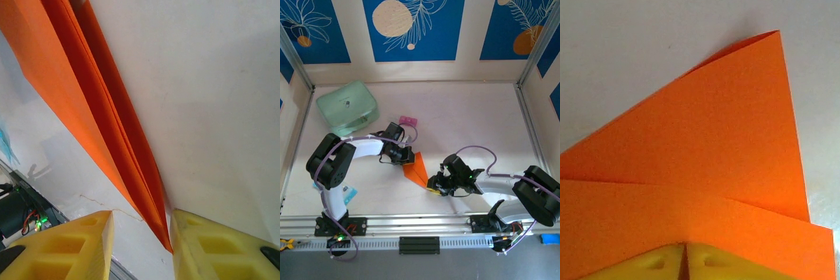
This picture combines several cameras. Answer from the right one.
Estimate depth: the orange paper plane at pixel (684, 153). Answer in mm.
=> Approx. 79 millimeters
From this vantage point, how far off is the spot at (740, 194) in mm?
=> Approx. 91 millimeters
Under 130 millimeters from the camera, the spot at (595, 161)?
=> Yes
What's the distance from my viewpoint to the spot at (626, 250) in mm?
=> Approx. 75 millimeters
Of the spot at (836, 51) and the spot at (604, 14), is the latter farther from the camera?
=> No
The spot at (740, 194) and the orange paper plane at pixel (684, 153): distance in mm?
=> Approx. 21 millimeters
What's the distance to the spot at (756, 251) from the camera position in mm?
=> Approx. 95 millimeters
